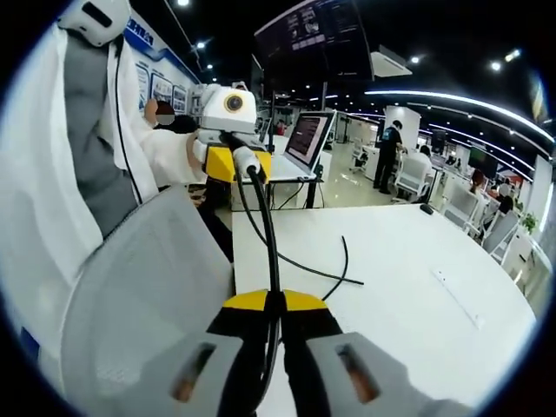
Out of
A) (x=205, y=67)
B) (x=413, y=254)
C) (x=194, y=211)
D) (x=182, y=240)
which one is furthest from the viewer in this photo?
(x=205, y=67)

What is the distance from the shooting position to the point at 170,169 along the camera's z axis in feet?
0.944

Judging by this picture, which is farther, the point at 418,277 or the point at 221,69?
the point at 221,69

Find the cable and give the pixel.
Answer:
[272, 249]

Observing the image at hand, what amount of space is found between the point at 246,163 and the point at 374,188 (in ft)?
13.123

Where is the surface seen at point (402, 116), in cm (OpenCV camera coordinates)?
(410.6, -308.4, 443.6)

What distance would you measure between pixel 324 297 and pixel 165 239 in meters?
0.330

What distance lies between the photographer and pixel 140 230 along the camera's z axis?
0.197 meters

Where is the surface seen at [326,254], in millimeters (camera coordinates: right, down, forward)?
(135, 122, 491)

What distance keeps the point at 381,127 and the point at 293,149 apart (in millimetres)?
5551

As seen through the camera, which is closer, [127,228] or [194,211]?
[127,228]

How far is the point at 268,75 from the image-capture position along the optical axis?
75.6cm

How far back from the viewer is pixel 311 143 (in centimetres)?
65.4

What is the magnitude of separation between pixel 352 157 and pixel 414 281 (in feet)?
15.717

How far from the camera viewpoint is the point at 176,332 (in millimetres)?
188

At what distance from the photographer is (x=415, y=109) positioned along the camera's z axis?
419.7 centimetres

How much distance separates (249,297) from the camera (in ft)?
0.309

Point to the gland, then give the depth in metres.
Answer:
(244, 162), 0.146 metres

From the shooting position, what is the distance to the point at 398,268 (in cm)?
43.4
